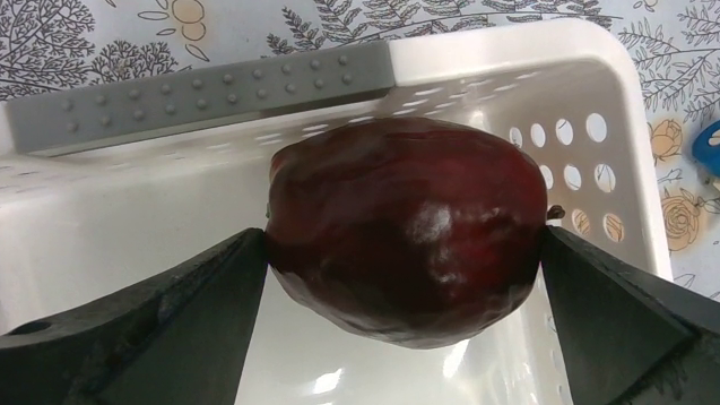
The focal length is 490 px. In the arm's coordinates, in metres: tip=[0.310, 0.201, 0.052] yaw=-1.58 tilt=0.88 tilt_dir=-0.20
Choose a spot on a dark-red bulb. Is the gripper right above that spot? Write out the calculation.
Dark-red bulb: pixel (408, 231)
Where the gripper would land: (403, 239)
Gap right in the picture ≈ -0.005 m
Gap up in the picture ≈ 0.006 m
Picture right, in the arm's axes = (cos(yaw), sin(yaw)) = (cos(-1.58), sin(-1.58)) = (-0.009, -1.000)
Picture up, in the arm's axes = (-sin(yaw), cos(yaw)) = (1.000, -0.009)
Move = gap right · picture right + gap up · picture up = -0.005 · (-0.009, -1.000) + 0.006 · (1.000, -0.009) = (0.006, 0.005) m
Target = tip + move = (0.310, 0.201) + (0.006, 0.005) = (0.316, 0.206) m
Distance to move = √(0.006² + 0.005²) = 0.008 m
Lined up (within 0.02 m)? 0.008 < 0.02, so yes
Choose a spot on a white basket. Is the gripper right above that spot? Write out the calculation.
White basket: pixel (600, 95)
Where the gripper would land: (403, 239)
Gap right in the picture ≈ 0.050 m
Gap up in the picture ≈ 0.041 m
Picture right, in the arm's axes = (cos(yaw), sin(yaw)) = (cos(-1.58), sin(-1.58)) = (-0.009, -1.000)
Picture up, in the arm's axes = (-sin(yaw), cos(yaw)) = (1.000, -0.009)
Move = gap right · picture right + gap up · picture up = 0.050 · (-0.009, -1.000) + 0.041 · (1.000, -0.009) = (0.041, -0.050) m
Target = tip + move = (0.310, 0.201) + (0.041, -0.050) = (0.351, 0.151) m
Distance to move = √(0.041² + (-0.050)²) = 0.065 m
Lined up (within 0.02 m)? 0.065 ≥ 0.02, so no
